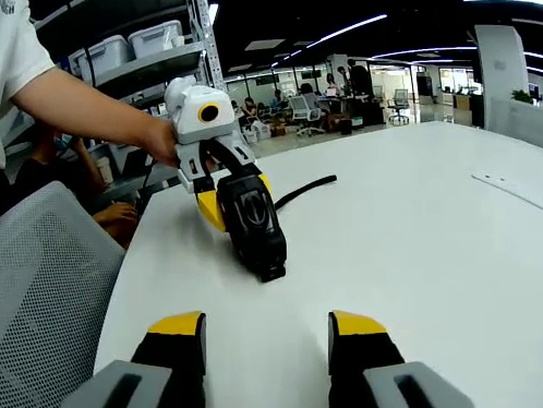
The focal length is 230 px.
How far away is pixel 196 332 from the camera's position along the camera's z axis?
3.34 inches

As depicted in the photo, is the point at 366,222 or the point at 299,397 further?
the point at 366,222

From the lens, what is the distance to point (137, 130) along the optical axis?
0.303 meters

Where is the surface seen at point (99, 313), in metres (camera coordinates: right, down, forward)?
(-0.207, 0.132, 0.197)

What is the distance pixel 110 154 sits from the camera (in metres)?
1.081

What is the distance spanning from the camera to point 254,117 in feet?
17.304

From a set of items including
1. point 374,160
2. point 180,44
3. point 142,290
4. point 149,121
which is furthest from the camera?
point 180,44

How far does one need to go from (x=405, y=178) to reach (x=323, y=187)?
5.68 inches

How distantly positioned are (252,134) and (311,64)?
279.7 centimetres

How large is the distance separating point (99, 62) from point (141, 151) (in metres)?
0.573

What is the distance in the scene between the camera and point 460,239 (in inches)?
7.15

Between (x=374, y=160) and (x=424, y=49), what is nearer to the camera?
(x=374, y=160)

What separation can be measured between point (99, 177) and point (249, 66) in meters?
5.645

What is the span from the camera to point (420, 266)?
171mm

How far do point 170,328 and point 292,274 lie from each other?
5.45 inches

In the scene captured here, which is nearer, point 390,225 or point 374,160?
point 390,225

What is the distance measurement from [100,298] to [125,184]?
34.77 inches

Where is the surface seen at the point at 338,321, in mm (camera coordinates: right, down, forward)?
(31, 54, 93)

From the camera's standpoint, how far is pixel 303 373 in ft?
0.382

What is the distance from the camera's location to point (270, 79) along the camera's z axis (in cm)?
545.7

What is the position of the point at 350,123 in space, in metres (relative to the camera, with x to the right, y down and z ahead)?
(1.604, -1.627, 4.287)

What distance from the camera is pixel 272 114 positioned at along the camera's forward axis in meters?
5.526

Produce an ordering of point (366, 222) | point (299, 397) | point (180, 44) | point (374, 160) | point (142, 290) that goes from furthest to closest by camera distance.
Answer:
1. point (180, 44)
2. point (374, 160)
3. point (366, 222)
4. point (142, 290)
5. point (299, 397)
